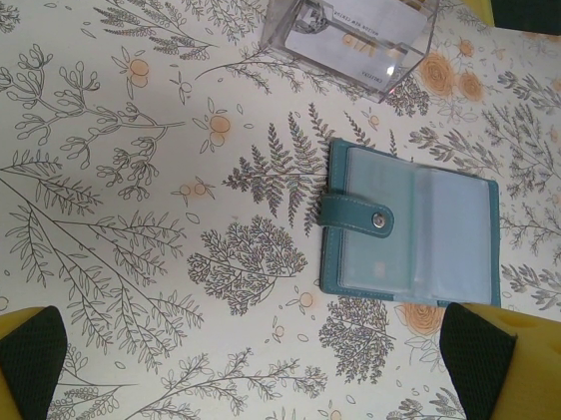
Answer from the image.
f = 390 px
**How wide do my fingers need to spread to hold the card holder? Round it.**
roughly 10 cm

**Please tell me the depth of the card holder as seen from the camera. Round it.**
The card holder sits about 27 cm away.

